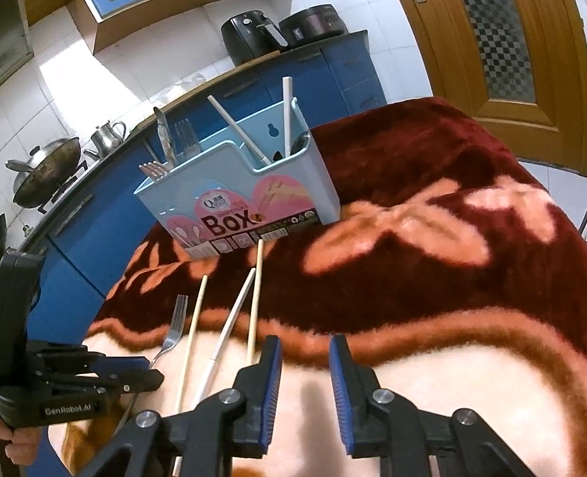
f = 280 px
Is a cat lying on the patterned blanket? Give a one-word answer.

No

What's the range from the camera to the chopsticks @ (255, 298), in inches? Round it.

Around 8 inches.

Is the box @ (257, 194) less than 7 inches away from where the picture was taken? (Y/N)

N.

Quick one: depth of the spot at pixel (380, 366), in inches? Round it.

5 inches from the camera.

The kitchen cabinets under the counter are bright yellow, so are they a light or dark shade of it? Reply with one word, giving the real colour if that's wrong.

Blue

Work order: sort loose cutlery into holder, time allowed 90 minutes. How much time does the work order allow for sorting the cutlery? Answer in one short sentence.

The work order allows 90 minutes.

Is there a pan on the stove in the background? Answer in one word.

Yes

